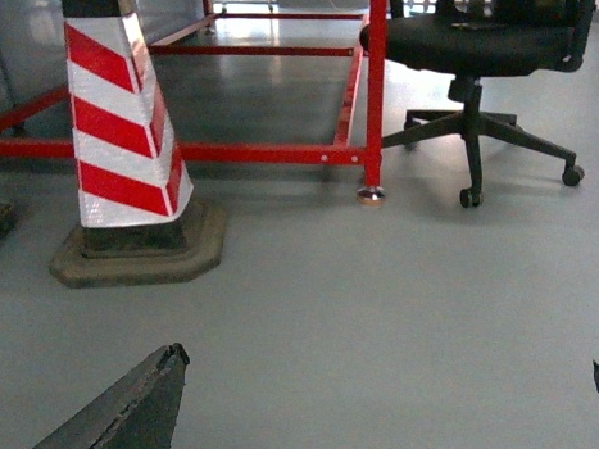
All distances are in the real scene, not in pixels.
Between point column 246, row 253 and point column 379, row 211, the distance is 0.38 m.
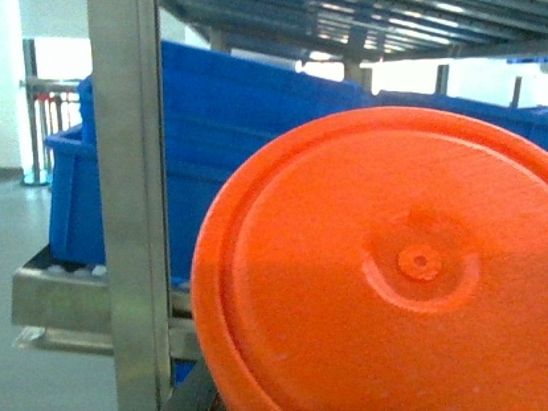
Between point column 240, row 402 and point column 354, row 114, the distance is 0.04 m.
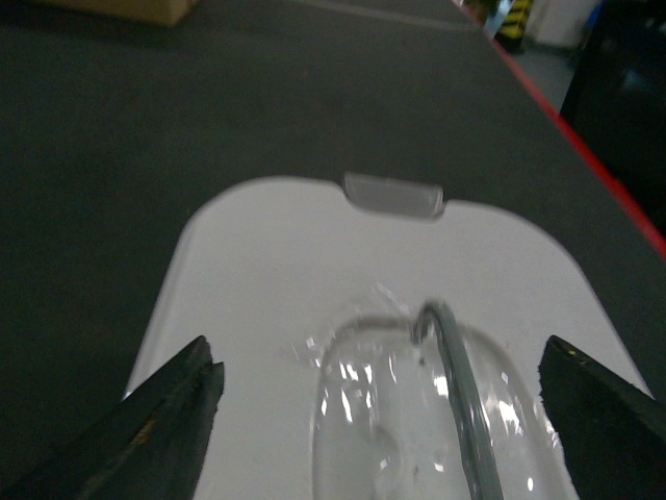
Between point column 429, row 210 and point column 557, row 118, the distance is 0.78 m.
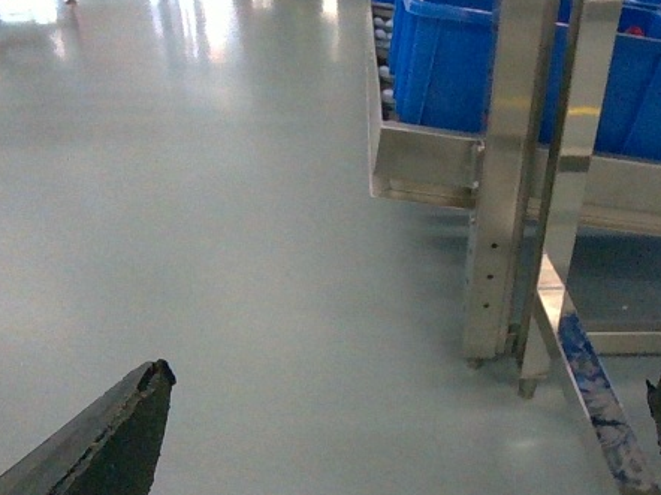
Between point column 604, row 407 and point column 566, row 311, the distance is 0.16 m.
